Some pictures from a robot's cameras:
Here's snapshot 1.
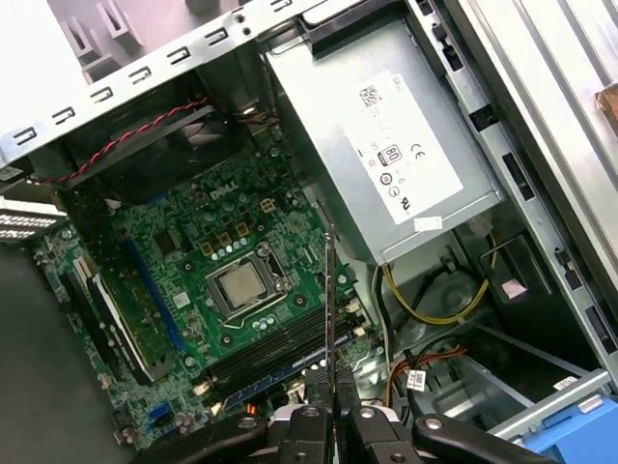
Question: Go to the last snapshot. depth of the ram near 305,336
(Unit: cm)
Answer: 34.1

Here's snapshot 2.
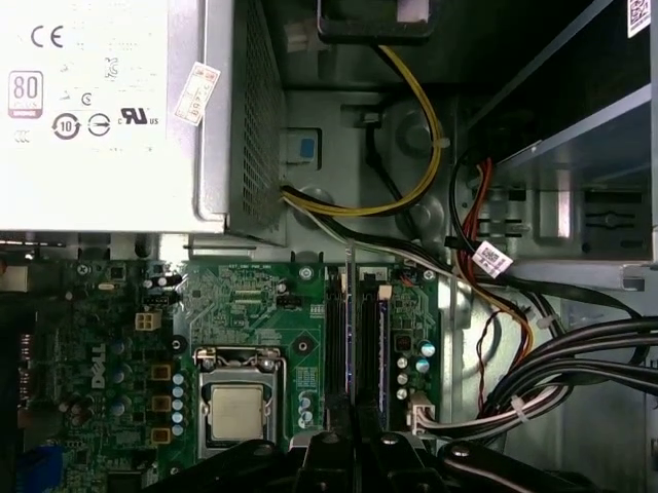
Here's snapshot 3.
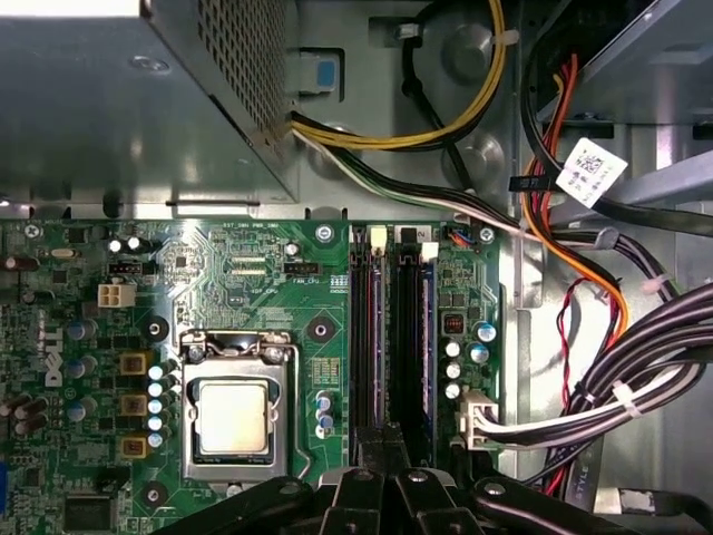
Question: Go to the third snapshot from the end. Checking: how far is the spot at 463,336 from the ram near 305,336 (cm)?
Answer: 14.1

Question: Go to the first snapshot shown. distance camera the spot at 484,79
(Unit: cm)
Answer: 19.9

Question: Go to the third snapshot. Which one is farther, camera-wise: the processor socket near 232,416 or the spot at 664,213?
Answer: processor socket near 232,416

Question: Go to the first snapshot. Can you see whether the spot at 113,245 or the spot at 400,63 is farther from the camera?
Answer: spot at 113,245

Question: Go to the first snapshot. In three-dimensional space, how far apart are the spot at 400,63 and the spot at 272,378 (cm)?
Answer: 25.9

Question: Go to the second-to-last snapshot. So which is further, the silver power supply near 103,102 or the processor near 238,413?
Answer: processor

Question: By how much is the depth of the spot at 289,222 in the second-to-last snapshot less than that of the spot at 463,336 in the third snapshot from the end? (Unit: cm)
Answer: 8.9

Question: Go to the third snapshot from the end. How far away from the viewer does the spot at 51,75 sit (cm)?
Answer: 35.4

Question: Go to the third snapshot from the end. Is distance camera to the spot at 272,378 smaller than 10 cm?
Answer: no

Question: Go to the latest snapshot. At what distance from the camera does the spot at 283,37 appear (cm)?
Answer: 16.8

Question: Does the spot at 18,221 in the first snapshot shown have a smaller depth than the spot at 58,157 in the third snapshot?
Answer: no

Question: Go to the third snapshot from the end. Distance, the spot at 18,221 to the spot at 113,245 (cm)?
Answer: 7.2

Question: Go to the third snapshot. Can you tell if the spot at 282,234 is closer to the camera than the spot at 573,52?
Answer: no

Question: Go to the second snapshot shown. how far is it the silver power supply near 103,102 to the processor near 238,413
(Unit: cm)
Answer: 18.6

